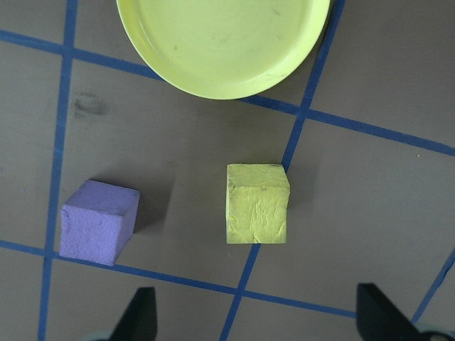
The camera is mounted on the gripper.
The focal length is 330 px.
**Next: overall length of the rough yellow block at pixel [258, 187].**
Around 0.081 metres.

**In this image, is the rough yellow block at pixel [258, 187] narrower than 0.11 metres? Yes or no?**
Yes.

**Width across the light purple block at pixel [98, 214], please.**
Around 0.074 metres.

